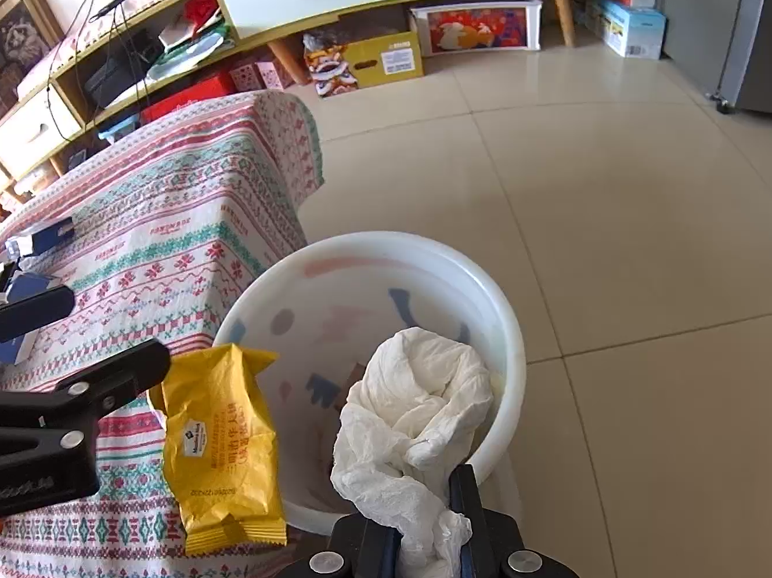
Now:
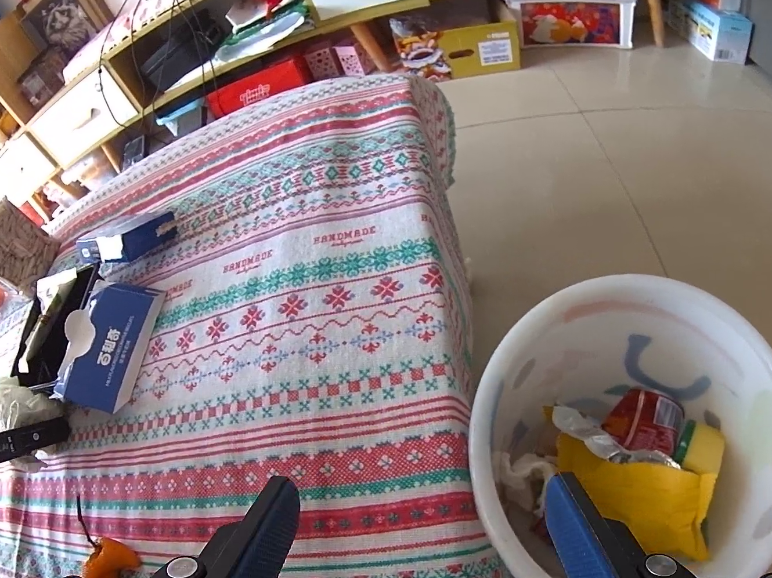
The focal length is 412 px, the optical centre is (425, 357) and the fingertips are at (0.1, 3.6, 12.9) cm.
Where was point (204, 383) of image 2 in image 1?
[71, 338]
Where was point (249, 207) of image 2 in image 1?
[120, 210]
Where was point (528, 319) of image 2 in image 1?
[269, 273]
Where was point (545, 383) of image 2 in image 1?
[327, 338]
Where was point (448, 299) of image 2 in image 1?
[232, 268]
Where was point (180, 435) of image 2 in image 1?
[52, 376]
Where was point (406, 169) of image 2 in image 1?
[224, 172]
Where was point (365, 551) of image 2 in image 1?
[137, 446]
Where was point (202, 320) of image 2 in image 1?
[77, 295]
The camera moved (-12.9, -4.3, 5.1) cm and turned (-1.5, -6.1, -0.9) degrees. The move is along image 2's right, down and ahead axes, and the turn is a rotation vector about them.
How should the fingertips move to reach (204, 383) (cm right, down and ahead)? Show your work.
Match in image 1: (71, 338)
Lens distortion: too large to triangulate
Depth by eye ≈ 22.4 cm
Right of the camera ≈ -13.4 cm
Down from the camera ≈ 1.5 cm
Offset = (right, down, depth) − fingertips = (-13.4, 1.5, 22.4) − (0.1, 3.6, 12.9) = (-13.5, -2.1, 9.5) cm
Is that point where the fingertips would close? no
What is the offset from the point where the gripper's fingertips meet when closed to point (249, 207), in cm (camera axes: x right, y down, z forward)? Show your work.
Match in image 1: (120, 210)
Lens distortion: too large to triangulate
Depth by eye ≈ 28.4 cm
Right of the camera ≈ -13.7 cm
Down from the camera ≈ -11.7 cm
Offset = (right, down, depth) − fingertips = (-13.7, -11.7, 28.4) − (0.1, 3.6, 12.9) = (-13.8, -15.3, 15.5) cm
Is that point where the fingertips would close? no
